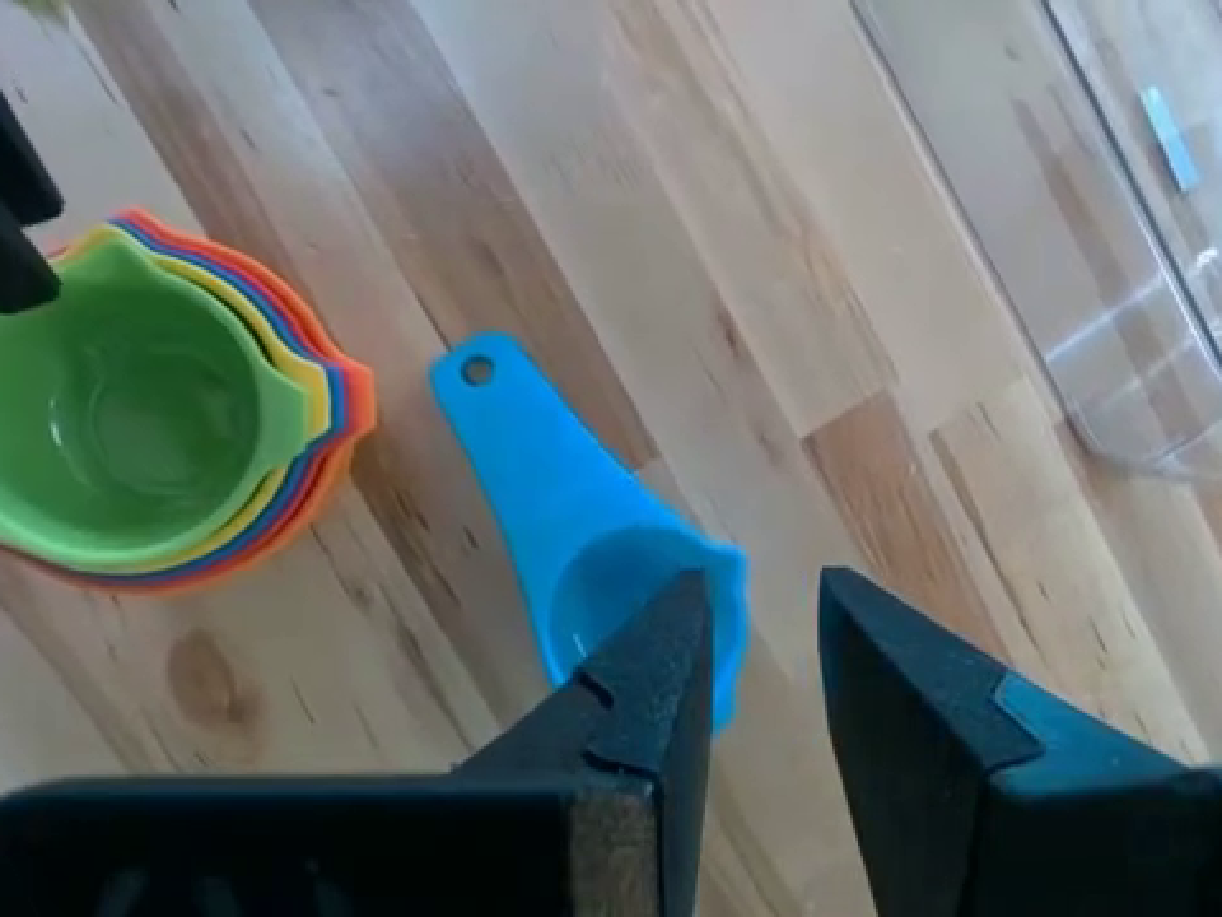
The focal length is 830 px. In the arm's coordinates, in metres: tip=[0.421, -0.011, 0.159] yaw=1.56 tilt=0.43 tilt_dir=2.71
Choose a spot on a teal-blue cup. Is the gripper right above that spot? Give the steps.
Teal-blue cup: pixel (607, 546)
Spot straight below the gripper: (648, 536)
Gap right in the picture ~ -0.012 m
Gap up in the picture ~ -0.003 m
Picture right, in the arm's axes = (cos(yaw), sin(yaw)) = (cos(1.56), sin(1.56)) = (0.011, 1.000)
Picture up, in the arm's axes = (-sin(yaw), cos(yaw)) = (-1.000, 0.011)
Move = gap right * picture right + gap up * picture up = -0.012 * (0.011, 1.000) + (-0.003) * (-1.000, 0.011) = (0.003, -0.012) m
New position = tip + move = (0.421, -0.011) + (0.003, -0.012) = (0.424, -0.023) m
Length of the move = sqrt(0.003**2 + (-0.012)**2) = 0.012 m
Lined up (within 0.02 m)? 0.012 < 0.02, so yes
